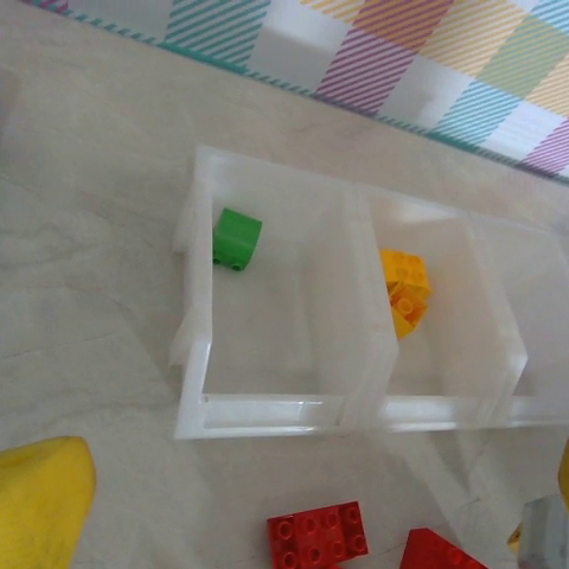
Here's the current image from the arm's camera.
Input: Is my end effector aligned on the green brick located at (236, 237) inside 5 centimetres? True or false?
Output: false
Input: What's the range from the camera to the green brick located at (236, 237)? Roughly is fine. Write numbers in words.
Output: thirty-five centimetres
